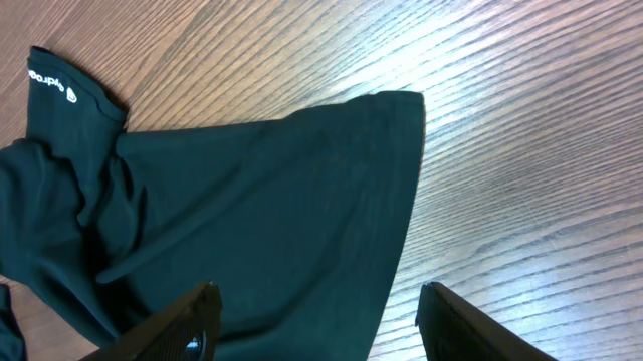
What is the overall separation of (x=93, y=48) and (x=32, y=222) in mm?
236

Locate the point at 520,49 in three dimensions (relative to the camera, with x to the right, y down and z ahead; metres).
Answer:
(0.134, -0.086, 0.214)

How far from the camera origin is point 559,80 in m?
0.210

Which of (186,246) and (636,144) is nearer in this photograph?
(636,144)

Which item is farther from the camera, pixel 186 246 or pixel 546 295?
pixel 186 246

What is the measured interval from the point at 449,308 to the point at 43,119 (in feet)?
1.659

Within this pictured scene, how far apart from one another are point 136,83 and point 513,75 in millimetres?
349

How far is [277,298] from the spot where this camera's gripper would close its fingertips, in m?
0.249

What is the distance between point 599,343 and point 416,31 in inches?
10.15

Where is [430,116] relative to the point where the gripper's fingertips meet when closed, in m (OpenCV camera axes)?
(0.084, -0.081, 0.148)

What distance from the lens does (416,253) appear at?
0.872ft

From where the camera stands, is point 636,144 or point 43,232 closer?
point 636,144

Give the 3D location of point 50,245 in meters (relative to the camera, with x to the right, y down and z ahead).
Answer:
(-0.334, 0.082, 0.402)

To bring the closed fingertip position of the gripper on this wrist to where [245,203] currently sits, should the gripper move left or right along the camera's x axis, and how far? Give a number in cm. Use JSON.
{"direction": "left", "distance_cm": 7.0}

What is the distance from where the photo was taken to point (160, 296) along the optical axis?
1.277 ft

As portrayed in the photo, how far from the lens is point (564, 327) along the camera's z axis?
235mm

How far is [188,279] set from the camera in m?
0.366

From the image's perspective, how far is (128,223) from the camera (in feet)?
1.263

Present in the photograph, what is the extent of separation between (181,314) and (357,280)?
0.769 ft

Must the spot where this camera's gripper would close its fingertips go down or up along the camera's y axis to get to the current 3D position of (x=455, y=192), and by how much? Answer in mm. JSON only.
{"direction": "up", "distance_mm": 25}

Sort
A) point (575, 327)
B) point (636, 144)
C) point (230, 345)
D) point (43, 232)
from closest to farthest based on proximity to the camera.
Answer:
point (636, 144)
point (575, 327)
point (230, 345)
point (43, 232)

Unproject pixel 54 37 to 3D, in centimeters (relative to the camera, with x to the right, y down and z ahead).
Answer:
(-30.7, -16.5, 37.5)

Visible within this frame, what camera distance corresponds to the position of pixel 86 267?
399 mm

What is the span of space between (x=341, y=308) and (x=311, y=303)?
29 mm

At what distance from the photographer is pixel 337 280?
0.296 m

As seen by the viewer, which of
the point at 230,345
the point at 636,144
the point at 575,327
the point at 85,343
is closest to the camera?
the point at 636,144

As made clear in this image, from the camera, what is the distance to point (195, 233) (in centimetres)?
34.7
